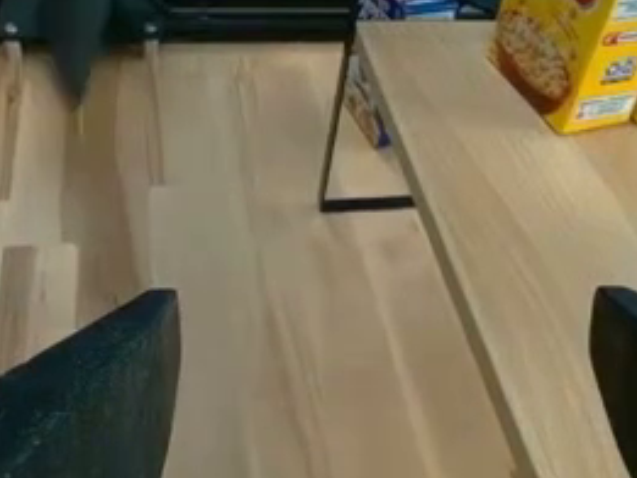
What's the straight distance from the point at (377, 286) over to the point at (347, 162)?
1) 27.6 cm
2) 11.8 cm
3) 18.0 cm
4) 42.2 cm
2
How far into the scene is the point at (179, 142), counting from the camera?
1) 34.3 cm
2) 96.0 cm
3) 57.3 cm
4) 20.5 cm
3
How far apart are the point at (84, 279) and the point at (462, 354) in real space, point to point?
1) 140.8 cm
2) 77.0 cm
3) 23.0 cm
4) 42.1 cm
3
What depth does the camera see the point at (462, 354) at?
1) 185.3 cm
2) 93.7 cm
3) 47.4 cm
3
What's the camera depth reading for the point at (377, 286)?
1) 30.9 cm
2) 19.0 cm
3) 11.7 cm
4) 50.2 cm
4
